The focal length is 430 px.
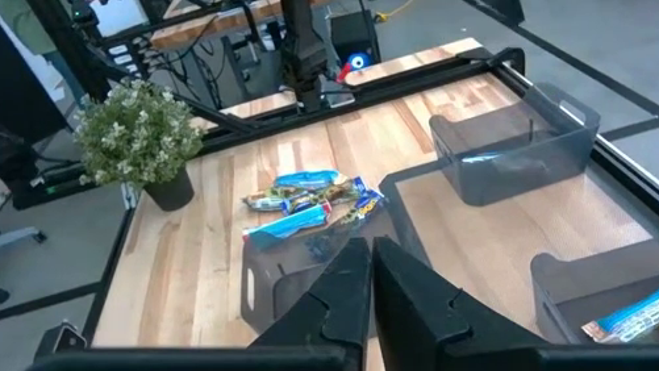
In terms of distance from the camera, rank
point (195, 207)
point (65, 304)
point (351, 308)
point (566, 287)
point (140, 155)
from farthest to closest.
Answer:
point (65, 304) > point (195, 207) > point (140, 155) > point (566, 287) > point (351, 308)

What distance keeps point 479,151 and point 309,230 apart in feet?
0.95

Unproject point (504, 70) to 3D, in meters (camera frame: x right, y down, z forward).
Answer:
(0.338, -0.222, 0.820)

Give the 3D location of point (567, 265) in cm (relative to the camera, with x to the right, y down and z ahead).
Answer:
(23.3, 7.8, 41.4)

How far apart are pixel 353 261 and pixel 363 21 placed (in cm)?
239.1

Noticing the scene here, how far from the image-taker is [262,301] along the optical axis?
1.655ft

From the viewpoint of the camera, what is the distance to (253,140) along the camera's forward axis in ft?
2.85

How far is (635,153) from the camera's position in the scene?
173.5 cm

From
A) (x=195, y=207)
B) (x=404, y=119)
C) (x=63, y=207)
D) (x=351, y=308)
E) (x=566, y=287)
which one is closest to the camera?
(x=351, y=308)

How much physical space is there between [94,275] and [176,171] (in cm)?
158.6

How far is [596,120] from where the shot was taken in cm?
54.0

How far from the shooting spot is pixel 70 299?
1855 millimetres

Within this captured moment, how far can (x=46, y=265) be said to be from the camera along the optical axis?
2091 millimetres

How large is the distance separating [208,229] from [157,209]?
137mm

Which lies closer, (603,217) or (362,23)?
(603,217)

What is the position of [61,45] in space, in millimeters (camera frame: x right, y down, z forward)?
(-430, -224, 688)

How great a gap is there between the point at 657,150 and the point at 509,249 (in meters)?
1.67

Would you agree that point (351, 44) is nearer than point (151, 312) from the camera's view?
No

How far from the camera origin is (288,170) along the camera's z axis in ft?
2.48

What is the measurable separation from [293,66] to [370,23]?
5.372ft

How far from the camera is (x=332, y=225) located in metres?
0.59

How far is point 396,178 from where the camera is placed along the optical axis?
26.26 inches

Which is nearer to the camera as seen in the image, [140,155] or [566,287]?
[566,287]
